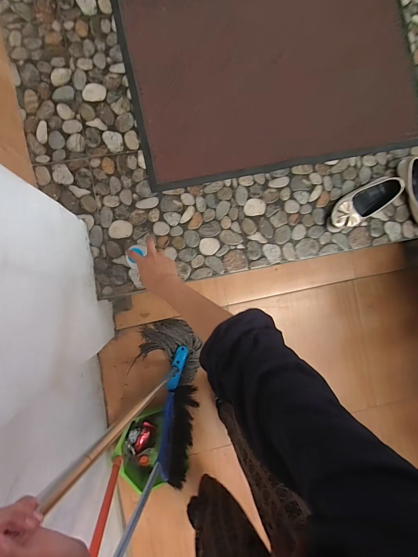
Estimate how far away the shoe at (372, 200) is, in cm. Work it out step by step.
Edge pixels: (330, 224), (401, 179)
Real size parallel to the image plane ≈ 25.6 cm
Size in pixels = √((401 − 330)² + (224 − 179)²) = 84 px
Focal length ≈ 290 px
Distance = focal length × real size ÷ size in pixels = 290 × 25.6 ÷ 84 = 88.4 cm
